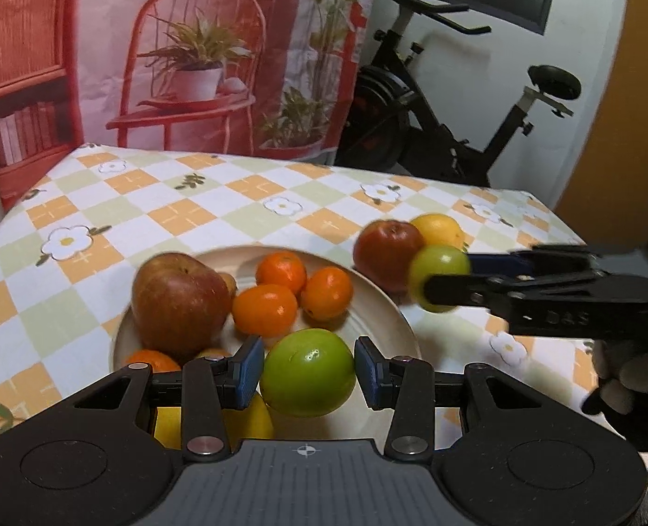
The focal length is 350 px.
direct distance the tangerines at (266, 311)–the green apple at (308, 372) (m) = 0.087
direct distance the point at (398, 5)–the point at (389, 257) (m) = 1.356
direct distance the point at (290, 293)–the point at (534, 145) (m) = 1.470
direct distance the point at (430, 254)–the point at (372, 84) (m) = 1.285
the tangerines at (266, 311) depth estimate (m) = 0.218
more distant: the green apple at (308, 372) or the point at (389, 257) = point at (389, 257)
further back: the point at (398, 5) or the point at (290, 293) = point at (398, 5)
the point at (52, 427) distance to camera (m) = 0.051
